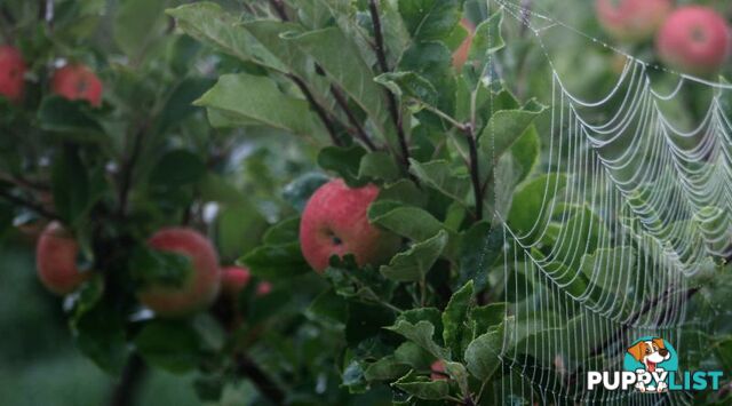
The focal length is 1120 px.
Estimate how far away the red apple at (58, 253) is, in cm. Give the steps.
Endpoints: (47, 225), (70, 292)
Physical span ≈ 7.9 cm
Span in the image = √((70 - 47)² + (292 - 225)²) = 71 px
Depth = focal length · physical span / span in the image = 1120 · 7.9 / 71 = 124.6 cm
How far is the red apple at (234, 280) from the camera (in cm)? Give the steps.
Endpoints: (236, 265), (236, 296)
Physical span ≈ 3.9 cm
Span in the image = 296 - 265 = 31 px
Depth = focal length · physical span / span in the image = 1120 · 3.9 / 31 = 140.9 cm
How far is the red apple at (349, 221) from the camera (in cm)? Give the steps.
Endpoints: (298, 239), (400, 239)
Physical span ≈ 8.1 cm
Span in the image = 400 - 298 = 102 px
Depth = focal length · physical span / span in the image = 1120 · 8.1 / 102 = 88.9 cm
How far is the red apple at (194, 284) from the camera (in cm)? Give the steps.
Endpoints: (177, 226), (177, 317)
Physical span ≈ 10.3 cm
Span in the image = 317 - 226 = 91 px
Depth = focal length · physical span / span in the image = 1120 · 10.3 / 91 = 126.8 cm
